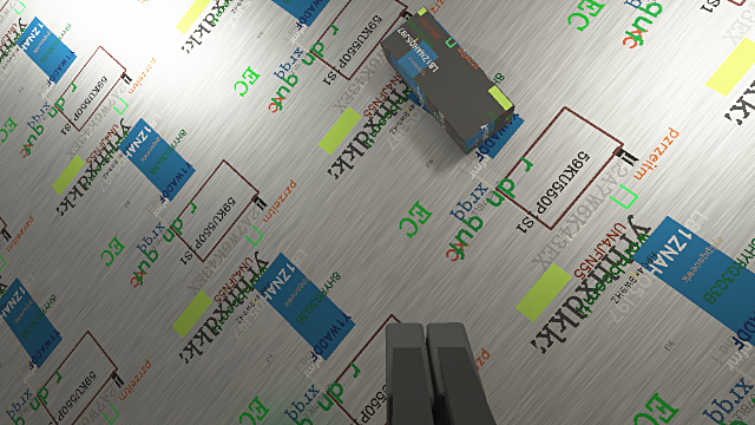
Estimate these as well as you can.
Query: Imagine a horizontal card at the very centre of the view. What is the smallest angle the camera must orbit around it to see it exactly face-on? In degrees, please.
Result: 16 degrees
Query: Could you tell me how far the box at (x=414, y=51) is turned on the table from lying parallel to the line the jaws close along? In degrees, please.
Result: 55 degrees
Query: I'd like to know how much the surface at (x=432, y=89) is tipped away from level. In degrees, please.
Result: 0 degrees
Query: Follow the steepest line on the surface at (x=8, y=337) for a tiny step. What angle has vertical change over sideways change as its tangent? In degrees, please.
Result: 0 degrees
